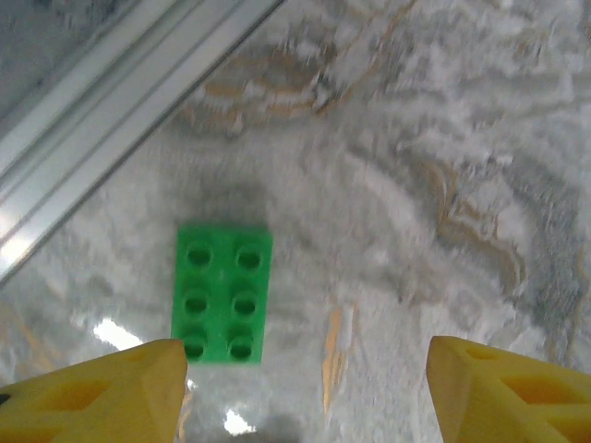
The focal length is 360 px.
> sideways and vertical correction to aim the gripper at the aluminium rail in cm?
7.8 cm to the left, 4.8 cm up
> would 20 cm of forward travel leave the gripper short of the aluminium rail
Answer yes or no.
no
> How far off are the gripper fingertips from the green six-stud brick in cm?
4.3 cm
